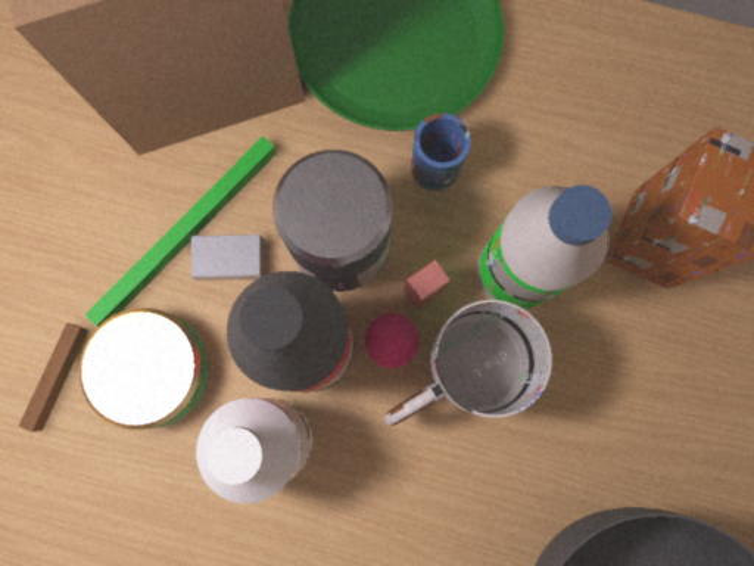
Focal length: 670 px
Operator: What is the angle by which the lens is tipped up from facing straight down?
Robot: 10 degrees.
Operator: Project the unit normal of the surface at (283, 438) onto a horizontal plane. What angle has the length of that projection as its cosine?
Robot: 36 degrees.
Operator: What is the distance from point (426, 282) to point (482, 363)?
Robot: 3 inches.
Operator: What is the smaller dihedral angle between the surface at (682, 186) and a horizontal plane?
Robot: 90 degrees.
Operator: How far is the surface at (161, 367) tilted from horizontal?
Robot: 0 degrees.
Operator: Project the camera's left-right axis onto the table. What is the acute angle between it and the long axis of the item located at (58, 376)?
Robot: 69 degrees.
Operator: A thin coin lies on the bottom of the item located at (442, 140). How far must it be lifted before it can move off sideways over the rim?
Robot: 2 inches.
